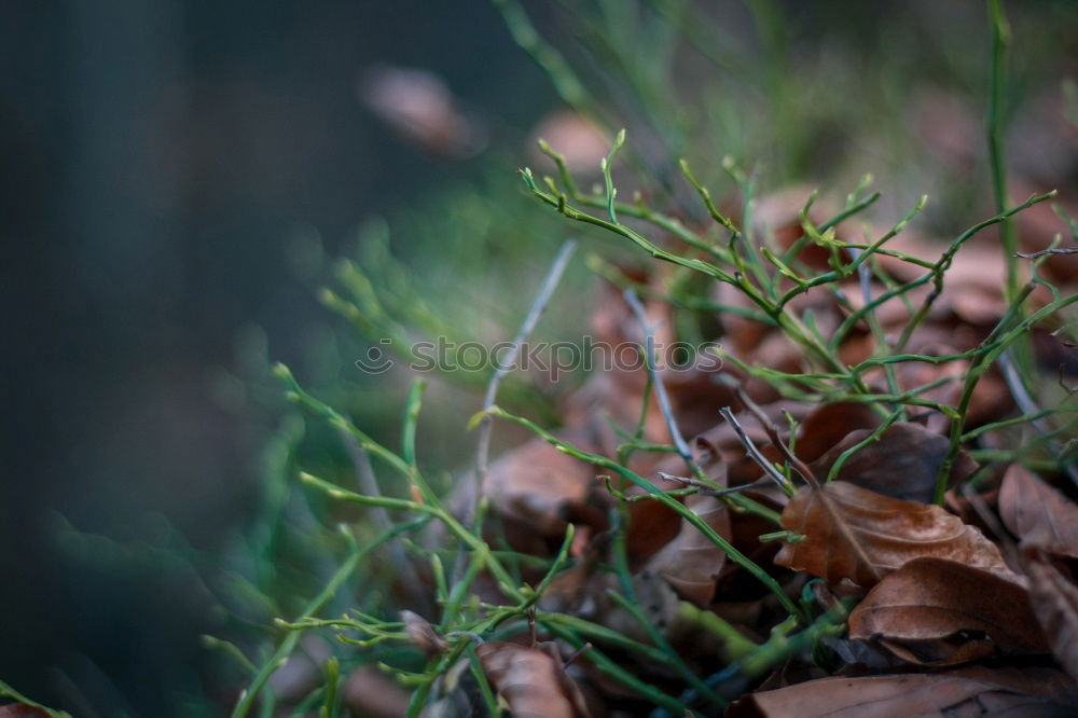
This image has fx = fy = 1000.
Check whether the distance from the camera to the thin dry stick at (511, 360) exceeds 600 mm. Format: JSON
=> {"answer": false}
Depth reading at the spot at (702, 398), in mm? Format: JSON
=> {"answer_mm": 340}
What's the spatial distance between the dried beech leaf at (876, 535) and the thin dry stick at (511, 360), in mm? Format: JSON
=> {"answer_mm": 125}
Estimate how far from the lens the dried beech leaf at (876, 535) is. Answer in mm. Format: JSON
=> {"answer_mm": 264}
